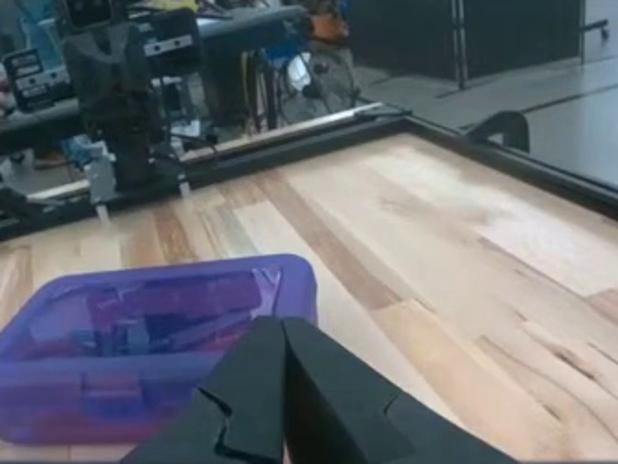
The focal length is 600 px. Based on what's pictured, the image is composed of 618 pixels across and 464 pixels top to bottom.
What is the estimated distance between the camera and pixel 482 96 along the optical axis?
3.792m

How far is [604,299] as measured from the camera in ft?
1.397

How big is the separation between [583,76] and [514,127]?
355.9 cm

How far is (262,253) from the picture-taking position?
0.562m

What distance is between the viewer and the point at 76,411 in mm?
329

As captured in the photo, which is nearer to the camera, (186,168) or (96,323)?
(96,323)

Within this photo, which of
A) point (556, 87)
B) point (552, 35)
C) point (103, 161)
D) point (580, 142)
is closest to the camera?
point (103, 161)

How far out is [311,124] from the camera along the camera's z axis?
35.19 inches

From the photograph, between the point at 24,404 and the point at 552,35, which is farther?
the point at 552,35

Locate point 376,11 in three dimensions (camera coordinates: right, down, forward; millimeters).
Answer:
(469, -1594, 4458)

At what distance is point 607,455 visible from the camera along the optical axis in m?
0.308

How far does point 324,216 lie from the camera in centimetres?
61.7

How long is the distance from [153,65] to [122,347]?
296 mm

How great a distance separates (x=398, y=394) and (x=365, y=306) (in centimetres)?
38.3

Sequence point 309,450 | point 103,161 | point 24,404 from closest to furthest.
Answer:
point 309,450 < point 24,404 < point 103,161

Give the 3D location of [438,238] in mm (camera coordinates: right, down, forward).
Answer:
(109, 6, 539)

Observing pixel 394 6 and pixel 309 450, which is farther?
pixel 394 6

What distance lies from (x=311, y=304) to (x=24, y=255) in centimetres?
42.1

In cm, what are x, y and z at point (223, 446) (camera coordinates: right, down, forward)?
(-0.9, 2.2, 6.0)

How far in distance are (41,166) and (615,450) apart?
44.48 inches

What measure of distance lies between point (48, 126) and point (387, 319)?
0.959 meters

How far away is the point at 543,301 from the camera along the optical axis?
43.2cm

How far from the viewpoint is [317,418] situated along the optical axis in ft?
0.257
